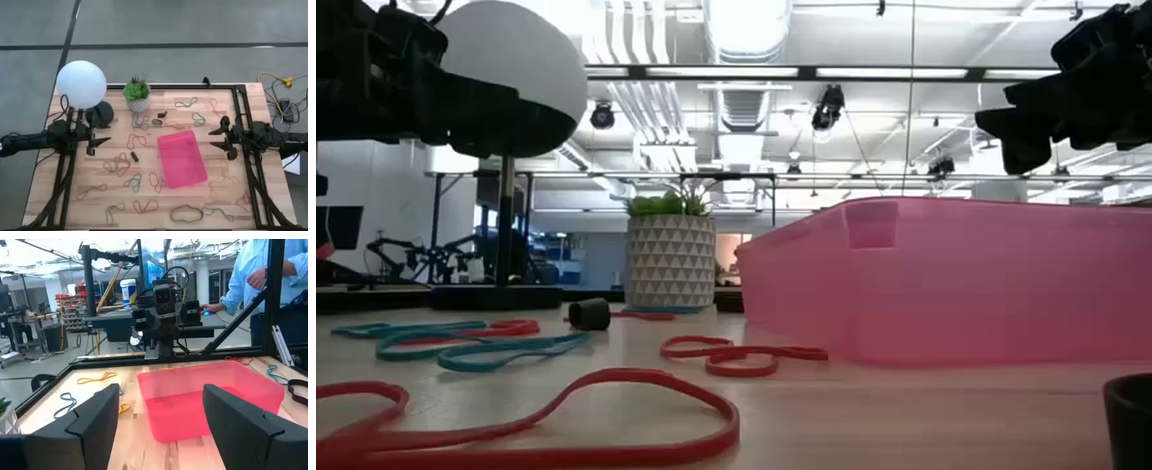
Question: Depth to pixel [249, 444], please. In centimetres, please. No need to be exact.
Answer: 7

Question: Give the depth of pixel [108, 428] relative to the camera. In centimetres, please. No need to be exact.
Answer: 8

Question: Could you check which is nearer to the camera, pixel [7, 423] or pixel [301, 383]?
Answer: pixel [7, 423]

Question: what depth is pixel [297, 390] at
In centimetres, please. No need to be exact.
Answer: 43

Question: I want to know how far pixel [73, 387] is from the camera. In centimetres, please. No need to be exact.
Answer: 46

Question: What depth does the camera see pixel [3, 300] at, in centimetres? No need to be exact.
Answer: 243

